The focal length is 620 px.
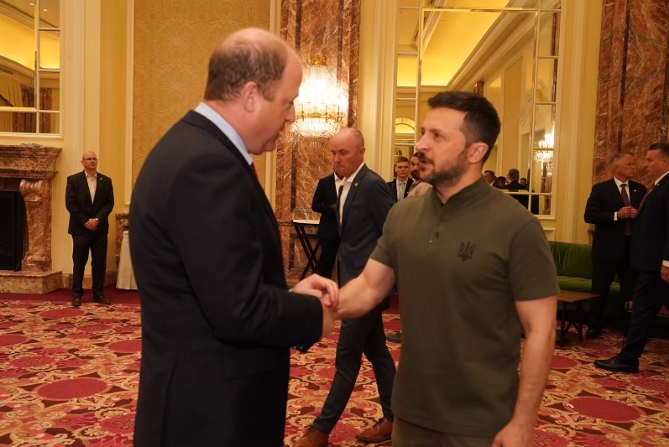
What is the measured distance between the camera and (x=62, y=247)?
797cm

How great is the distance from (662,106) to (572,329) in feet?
10.1

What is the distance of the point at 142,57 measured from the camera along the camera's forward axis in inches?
339

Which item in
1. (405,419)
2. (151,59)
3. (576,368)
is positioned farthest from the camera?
(151,59)

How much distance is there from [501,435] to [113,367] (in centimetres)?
374

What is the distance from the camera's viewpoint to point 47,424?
354 centimetres

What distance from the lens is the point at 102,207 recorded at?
23.8 ft

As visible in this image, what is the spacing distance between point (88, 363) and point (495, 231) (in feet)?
13.2

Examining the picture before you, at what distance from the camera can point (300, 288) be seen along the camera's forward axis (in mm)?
1761

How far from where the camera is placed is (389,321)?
6616 mm

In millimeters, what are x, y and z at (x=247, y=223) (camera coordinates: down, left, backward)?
(0, 190, -1348)

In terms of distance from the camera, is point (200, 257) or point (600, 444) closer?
point (200, 257)

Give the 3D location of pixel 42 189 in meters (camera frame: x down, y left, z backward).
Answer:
(-0.43, 3.64, -7.72)

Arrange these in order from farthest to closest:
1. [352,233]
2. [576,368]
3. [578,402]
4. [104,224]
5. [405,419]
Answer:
1. [104,224]
2. [576,368]
3. [578,402]
4. [352,233]
5. [405,419]

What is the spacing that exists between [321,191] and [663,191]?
3.40 m

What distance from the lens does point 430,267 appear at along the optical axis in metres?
1.74

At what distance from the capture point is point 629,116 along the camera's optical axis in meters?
7.74

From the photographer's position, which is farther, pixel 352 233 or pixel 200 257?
pixel 352 233

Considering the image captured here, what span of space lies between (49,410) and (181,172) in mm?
3086

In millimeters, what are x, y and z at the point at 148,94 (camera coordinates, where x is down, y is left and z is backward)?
(-1806, 2592, -8651)

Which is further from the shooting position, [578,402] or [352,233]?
[578,402]

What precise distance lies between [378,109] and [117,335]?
14.0ft

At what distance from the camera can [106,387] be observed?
166 inches
